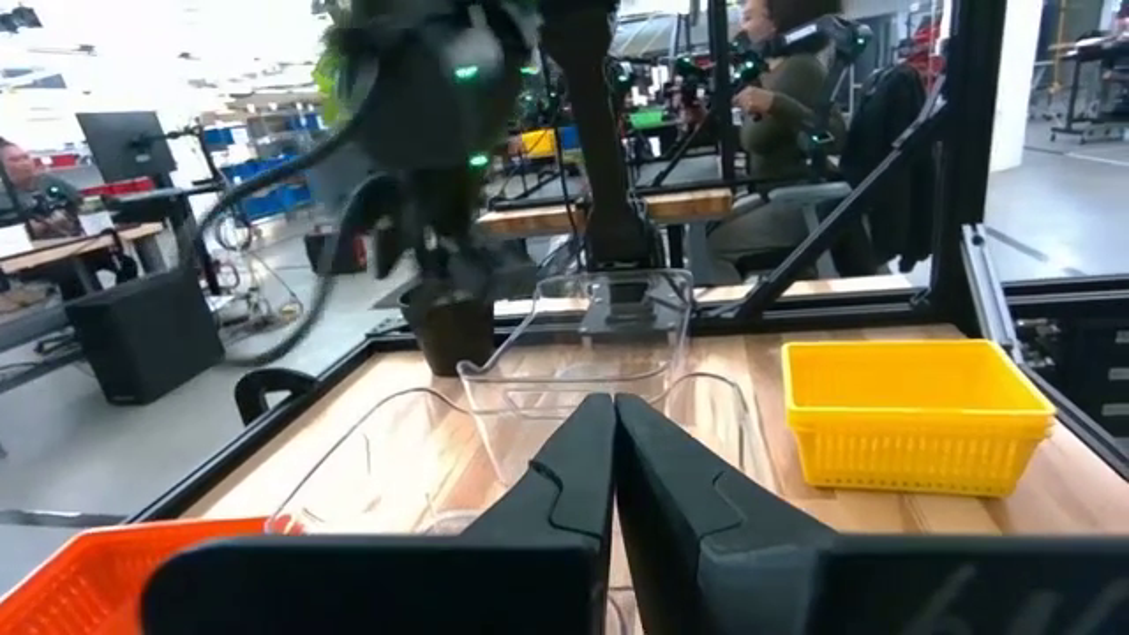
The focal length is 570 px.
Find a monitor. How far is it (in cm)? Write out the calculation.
Location: (127, 141)
Opposite edges: (90, 148), (162, 137)
Span in pixels = √((162 − 90)² + (148 − 137)²) = 73 px
True span ≈ 47.3 cm
Distance = focal length × true span ÷ span in pixels = 570 × 47.3 ÷ 73 = 369.3 cm
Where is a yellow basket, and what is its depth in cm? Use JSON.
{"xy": [919, 415], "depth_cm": 37.1}
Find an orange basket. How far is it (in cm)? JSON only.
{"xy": [76, 598], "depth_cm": 37.3}
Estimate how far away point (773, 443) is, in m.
0.49
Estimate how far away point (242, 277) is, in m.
4.98
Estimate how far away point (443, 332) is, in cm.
69.6
